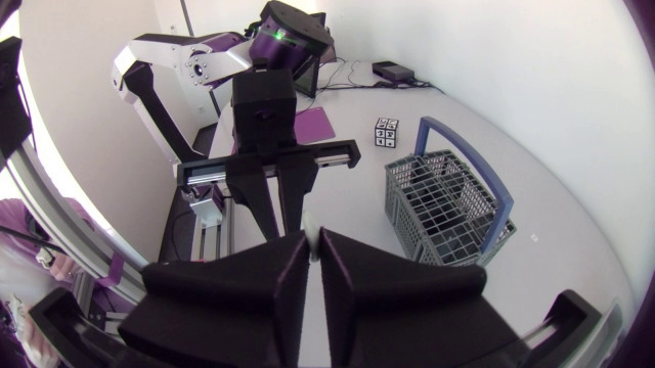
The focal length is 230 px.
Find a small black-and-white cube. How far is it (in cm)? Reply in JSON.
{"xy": [387, 133], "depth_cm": 61.7}
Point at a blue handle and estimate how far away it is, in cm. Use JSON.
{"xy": [496, 189], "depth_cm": 20.5}
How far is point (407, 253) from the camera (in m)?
0.38
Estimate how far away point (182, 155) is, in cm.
40.0
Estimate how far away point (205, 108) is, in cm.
259.6
